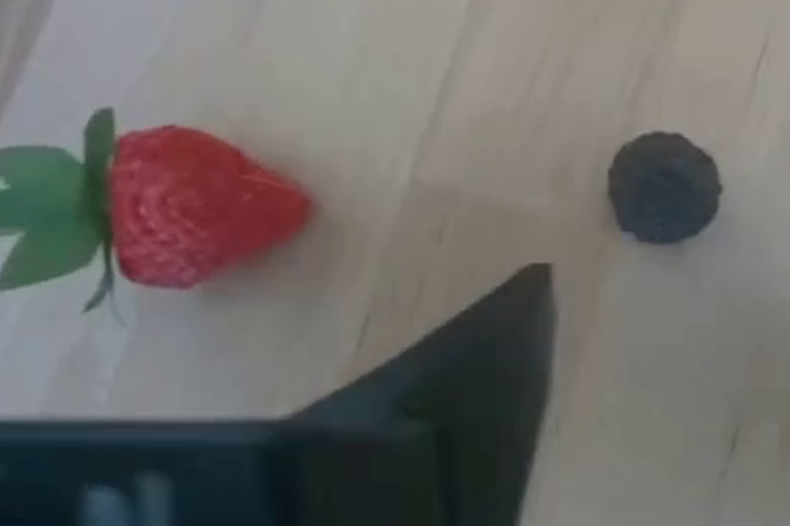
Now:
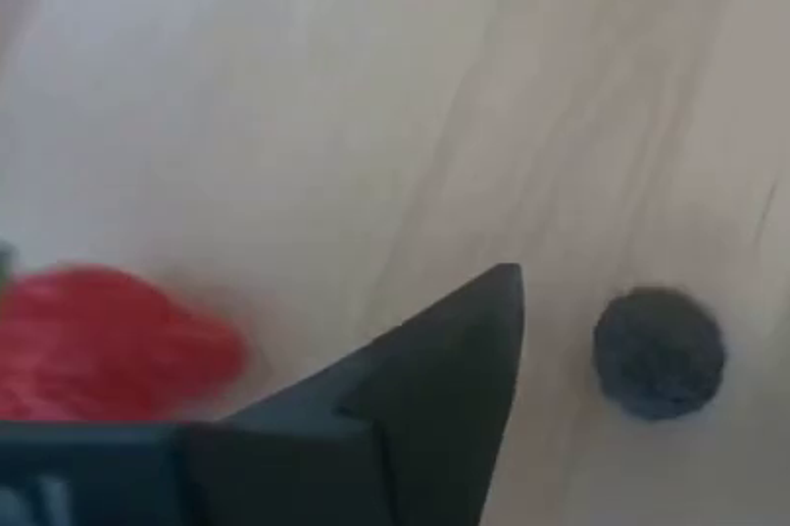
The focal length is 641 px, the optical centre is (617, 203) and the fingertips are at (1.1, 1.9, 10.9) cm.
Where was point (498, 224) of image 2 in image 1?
[520, 90]
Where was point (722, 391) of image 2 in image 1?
[719, 221]
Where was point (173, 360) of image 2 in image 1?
[257, 200]
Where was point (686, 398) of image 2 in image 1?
[687, 226]
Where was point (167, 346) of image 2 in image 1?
[251, 187]
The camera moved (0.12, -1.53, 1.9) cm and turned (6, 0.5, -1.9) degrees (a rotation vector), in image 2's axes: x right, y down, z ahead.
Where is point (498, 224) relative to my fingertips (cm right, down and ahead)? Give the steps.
Same point in image 1: (520, 90)
Lens distortion: small
Corrected for the turn = (520, 90) rotated by (-6, -0.5, 1.9) degrees = (518, 155)
Parallax in y = 155 − 224 = -69 px
Pixels from centre = 155 − 203 = -48 px
Depth = (focal length × move down − pixels from centre × move ahead) ÷ parallax = (641 × (-1.53) − (-48) × 1.9) ÷ (-69) = (-980.73 − (-91.2)) ÷ (-69) = -889.53 ÷ (-69) = 12.9 cm
Right of the camera = (x − centre x) × depth ÷ focal length = (498 − 617) × 12.9 ÷ 641 = -2.4 cm
Down from the camera = (y − centre y) × depth ÷ focal length = (224 − 203) × 12.9 ÷ 641 = 0.4 cm
From the fingertips = (right, down, depth) − fingertips = (-2.4, 0.4, 12.9) − (1.1, 1.9, 10.9) = (-3.5, -1.5, 2.0) cm
If I closed now, would that point be between the fingertips? no
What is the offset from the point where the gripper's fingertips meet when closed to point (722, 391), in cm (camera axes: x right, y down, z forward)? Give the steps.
Same point in image 1: (719, 221)
Lens distortion: small
Corrected for the turn = (719, 221) rotated by (-6, -0.5, 1.9) degrees = (712, 292)
Parallax in y = 292 − 391 = -99 px
Pixels from centre = 292 − 203 = 89 px
Depth = (focal length × move down − pixels from centre × move ahead) ÷ parallax = (641 × (-1.53) − 89 × 1.9) ÷ (-99) = (-980.73 − 169.1) ÷ (-99) = -1149.83 ÷ (-99) = 11.6 cm
Right of the camera = (x − centre x) × depth ÷ focal length = (722 − 617) × 11.6 ÷ 641 = 1.9 cm
Down from the camera = (y − centre y) × depth ÷ focal length = (391 − 203) × 11.6 ÷ 641 = 3.4 cm
From the fingertips = (right, down, depth) − fingertips = (1.9, 3.4, 11.6) − (1.1, 1.9, 10.9) = (0.8, 1.5, 0.7) cm
If I closed now, would that point be between the fingertips? maybe
